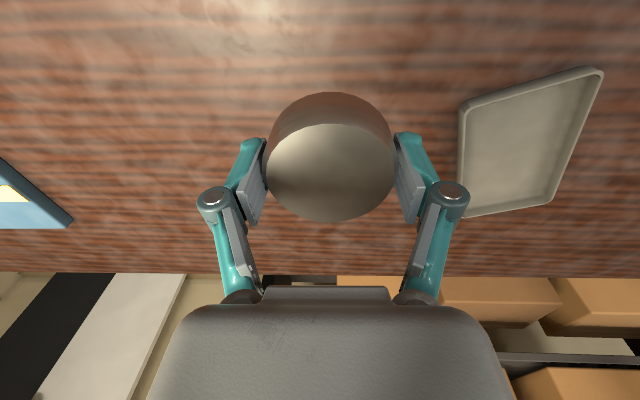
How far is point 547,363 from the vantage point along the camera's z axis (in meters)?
0.897

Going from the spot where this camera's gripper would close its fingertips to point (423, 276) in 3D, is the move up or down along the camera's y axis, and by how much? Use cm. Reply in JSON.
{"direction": "down", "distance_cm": 4.5}

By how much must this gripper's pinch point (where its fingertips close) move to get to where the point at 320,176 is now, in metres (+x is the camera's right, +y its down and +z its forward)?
(-0.005, 0.009, -0.013)

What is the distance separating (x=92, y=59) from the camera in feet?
0.977

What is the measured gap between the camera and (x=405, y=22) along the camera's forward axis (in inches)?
10.20

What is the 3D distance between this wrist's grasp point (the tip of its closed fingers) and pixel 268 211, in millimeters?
369

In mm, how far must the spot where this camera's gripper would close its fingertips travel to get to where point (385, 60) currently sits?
219

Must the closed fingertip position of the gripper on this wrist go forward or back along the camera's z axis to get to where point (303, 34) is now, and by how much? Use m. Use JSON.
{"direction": "forward", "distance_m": 0.136}

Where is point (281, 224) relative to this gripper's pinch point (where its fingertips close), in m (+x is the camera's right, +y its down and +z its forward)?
(-0.086, 0.071, 0.378)

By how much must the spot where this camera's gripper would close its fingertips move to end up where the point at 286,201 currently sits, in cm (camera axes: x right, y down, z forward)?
(-2.4, 2.1, 0.1)

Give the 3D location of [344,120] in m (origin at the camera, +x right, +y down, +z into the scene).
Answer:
(0.010, -0.033, 0.102)

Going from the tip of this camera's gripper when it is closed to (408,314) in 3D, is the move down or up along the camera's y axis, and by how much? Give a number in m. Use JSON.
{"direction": "down", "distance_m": 0.045}

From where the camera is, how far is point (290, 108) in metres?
0.118

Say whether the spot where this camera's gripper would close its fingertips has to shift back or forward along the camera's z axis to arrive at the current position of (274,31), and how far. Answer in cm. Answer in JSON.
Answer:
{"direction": "forward", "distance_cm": 13.5}

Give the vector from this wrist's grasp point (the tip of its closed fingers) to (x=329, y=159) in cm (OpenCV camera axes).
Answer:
(-0.1, 0.1, -2.0)

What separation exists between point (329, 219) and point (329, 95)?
68 millimetres

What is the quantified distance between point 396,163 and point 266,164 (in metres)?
0.062

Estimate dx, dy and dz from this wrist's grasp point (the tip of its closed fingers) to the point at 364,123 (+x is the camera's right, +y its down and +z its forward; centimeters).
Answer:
(1.3, -1.2, -3.1)

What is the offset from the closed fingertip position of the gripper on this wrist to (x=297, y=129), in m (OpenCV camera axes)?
(-0.015, -0.010, -0.030)

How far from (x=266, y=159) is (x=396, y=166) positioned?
0.062 metres
